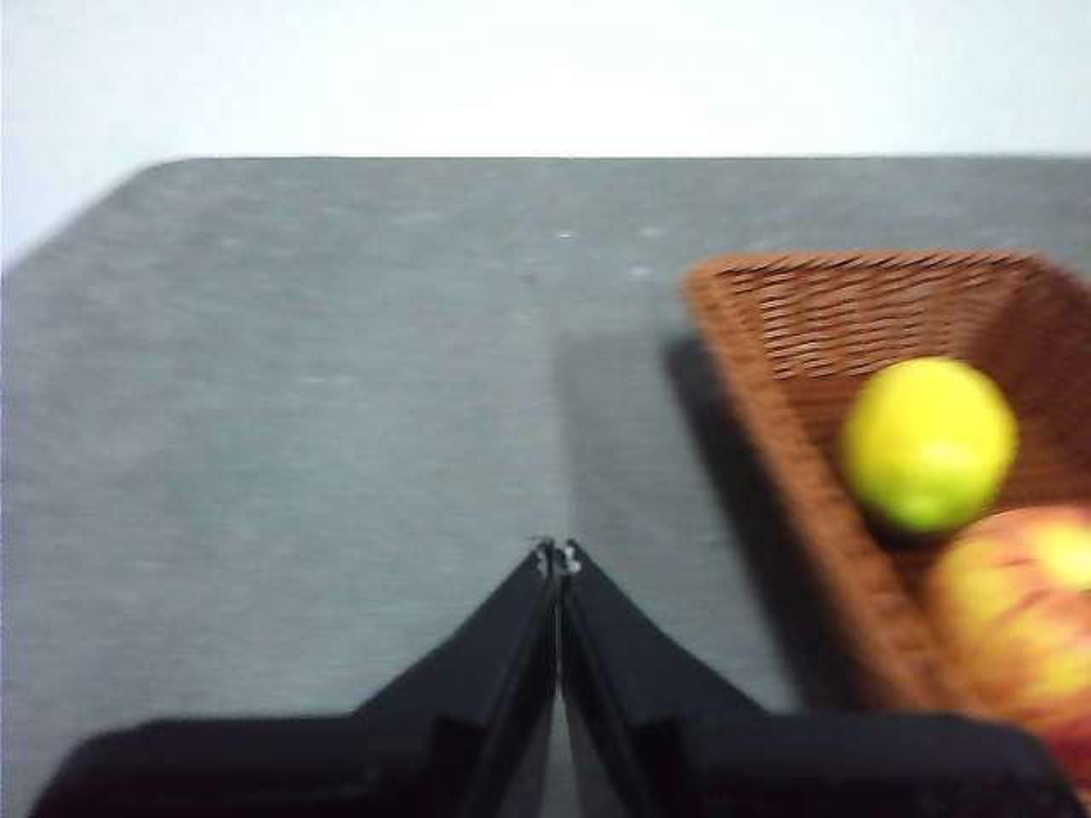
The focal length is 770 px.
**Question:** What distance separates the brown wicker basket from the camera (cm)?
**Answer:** 39 centimetres

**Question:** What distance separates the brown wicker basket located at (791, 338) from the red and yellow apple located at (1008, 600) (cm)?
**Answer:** 22 centimetres

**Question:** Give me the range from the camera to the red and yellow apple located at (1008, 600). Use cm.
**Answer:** 19 centimetres

